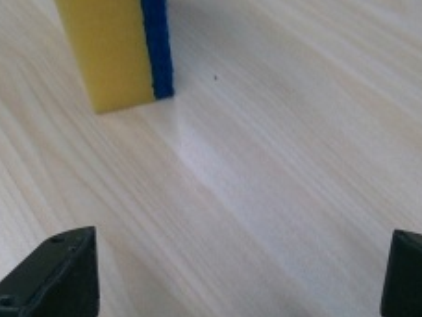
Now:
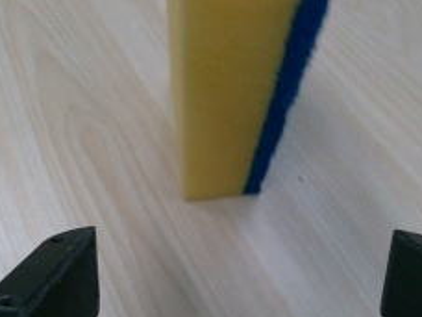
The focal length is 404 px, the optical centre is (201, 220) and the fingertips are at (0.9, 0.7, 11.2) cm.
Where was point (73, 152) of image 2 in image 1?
out of view
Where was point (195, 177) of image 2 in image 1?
[99, 91]
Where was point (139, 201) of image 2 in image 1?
[49, 121]
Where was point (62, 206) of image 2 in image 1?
out of view
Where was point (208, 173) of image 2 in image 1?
[112, 86]
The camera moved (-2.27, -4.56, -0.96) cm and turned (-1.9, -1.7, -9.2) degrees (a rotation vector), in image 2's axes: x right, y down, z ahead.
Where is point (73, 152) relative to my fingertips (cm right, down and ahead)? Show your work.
Same point in image 1: out of view, so can't triangulate
Depth by eye ≈ 18.0 cm
Right of the camera = (x - centre x) · depth / focal length = (73 - 201) · 18.0 / 404 = -5.7 cm
Down from the camera = (y - centre y) · depth / focal length = (152 - 220) · 18.0 / 404 = -3.0 cm
From the fingertips = (right, down, depth) - fingertips = (-5.7, -3.0, 18.0) - (0.9, 0.7, 11.2) = (-6.6, -3.7, 6.8) cm
Between the fingers? no
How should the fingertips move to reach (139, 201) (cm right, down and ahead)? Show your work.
Same point in image 1: (49, 121)
Lens distortion: small
With the camera's turn undone = (49, 121) rotated by (1.9, 1.7, 9.2) degrees = (80, 86)
Disparity in y = 86 - 201 = -115 px
Pixels from centre = 86 - 220 = -134 px
Depth = (focal length · move down - pixels from centre · move ahead) / disparity = (404 · (-4.56) - (-134) · (-0.96)) / (-115) = (-1842.24 - 128.64) / (-115) = -1970.88 / (-115) = 17.1 cm
Right of the camera = (x - centre x) · depth / focal length = (139 - 201) · 17.1 / 404 = -2.6 cm
Down from the camera = (y - centre y) · depth / focal length = (201 - 220) · 17.1 / 404 = -0.8 cm
From the fingertips = (right, down, depth) - fingertips = (-2.6, -0.8, 17.1) - (0.9, 0.7, 11.2) = (-3.5, -1.5, 5.9) cm
Between the fingers? no
